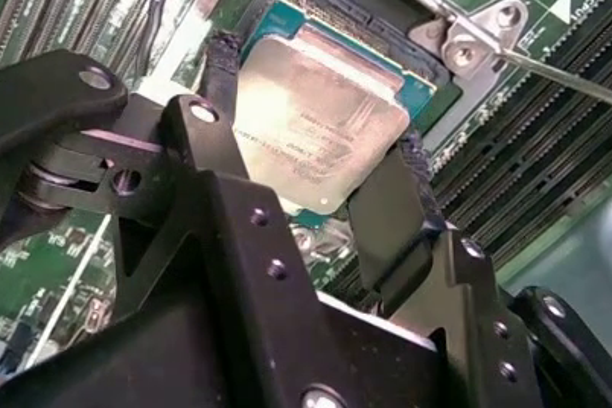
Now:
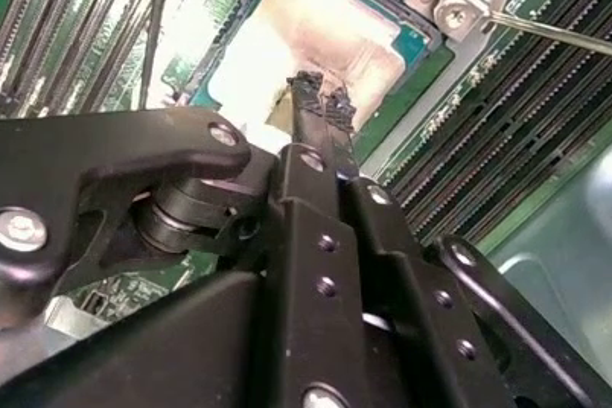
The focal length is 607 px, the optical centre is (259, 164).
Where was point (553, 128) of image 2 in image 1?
[565, 169]
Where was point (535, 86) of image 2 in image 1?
[547, 125]
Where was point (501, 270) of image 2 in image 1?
hidden
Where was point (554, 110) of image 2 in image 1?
[567, 150]
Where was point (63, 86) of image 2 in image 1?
hidden
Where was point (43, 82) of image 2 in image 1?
hidden
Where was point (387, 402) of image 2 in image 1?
on the gripper
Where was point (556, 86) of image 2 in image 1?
[569, 125]
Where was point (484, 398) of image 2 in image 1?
on the gripper
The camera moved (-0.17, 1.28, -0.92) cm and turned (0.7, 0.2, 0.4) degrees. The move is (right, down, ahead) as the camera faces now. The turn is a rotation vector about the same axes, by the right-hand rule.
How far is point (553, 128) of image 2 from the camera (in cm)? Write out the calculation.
Same point in image 1: (565, 169)
Lens distortion: small
Corrected for the turn = (565, 169) rotated by (-0.7, -0.2, -0.4) degrees = (562, 174)
Disparity in y = 174 - 128 = 46 px
Pixels from centre = 174 - 164 = 10 px
Depth = (focal length * move down - pixels from centre * move ahead) / disparity = (607 * 1.28 - 10 * (-0.92)) / 46 = (776.96 - (-9.2)) / 46 = 786.16 / 46 = 17.1 cm
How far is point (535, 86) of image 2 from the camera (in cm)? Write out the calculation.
Same point in image 1: (547, 125)
Lens distortion: small
Corrected for the turn = (547, 125) rotated by (-0.7, -0.2, -0.4) degrees = (544, 131)
Disparity in y = 131 - 86 = 45 px
Pixels from centre = 131 - 164 = -33 px
Depth = (focal length * move down - pixels from centre * move ahead) / disparity = (607 * 1.28 - (-33) * (-0.92)) / 45 = (776.96 - 30.36) / 45 = 746.6 / 45 = 16.6 cm
